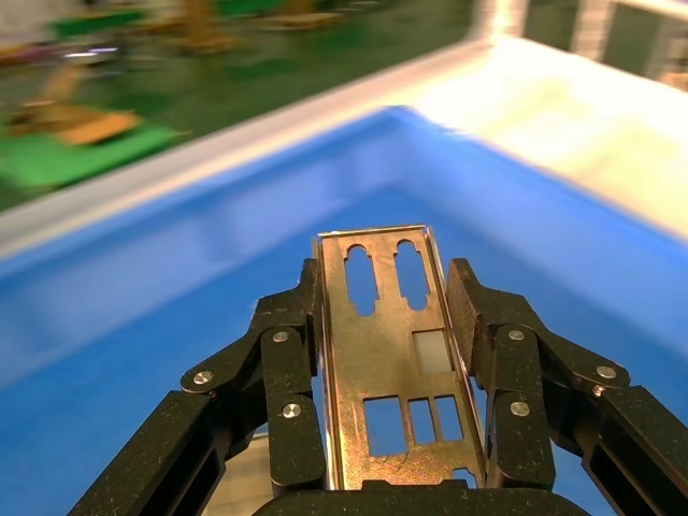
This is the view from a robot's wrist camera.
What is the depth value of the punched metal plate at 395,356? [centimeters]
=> Roughly 15.2 cm from the viewpoint.
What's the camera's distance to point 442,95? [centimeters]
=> Around 55.0 cm.
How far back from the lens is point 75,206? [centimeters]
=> Roughly 37.2 cm.
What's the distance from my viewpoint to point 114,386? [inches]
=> I'd estimate 11.9 in.
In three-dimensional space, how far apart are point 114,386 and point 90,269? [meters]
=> ~0.080 m
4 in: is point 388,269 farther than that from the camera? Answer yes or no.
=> Yes
